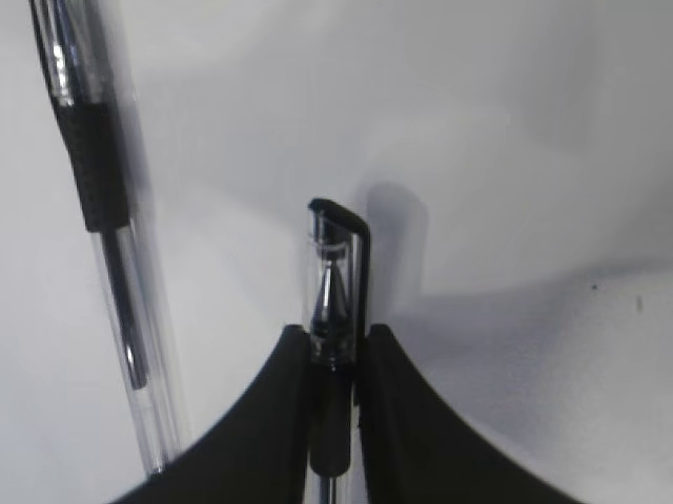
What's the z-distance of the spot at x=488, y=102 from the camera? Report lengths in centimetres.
11.0cm
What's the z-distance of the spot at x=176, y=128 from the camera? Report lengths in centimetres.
12.5cm
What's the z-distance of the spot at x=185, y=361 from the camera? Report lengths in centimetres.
14.6cm
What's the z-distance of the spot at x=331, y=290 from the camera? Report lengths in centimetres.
11.1cm
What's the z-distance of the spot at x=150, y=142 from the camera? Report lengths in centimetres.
12.8cm
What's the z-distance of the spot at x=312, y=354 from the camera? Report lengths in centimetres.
11.3cm
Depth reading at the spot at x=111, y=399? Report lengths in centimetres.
15.5cm
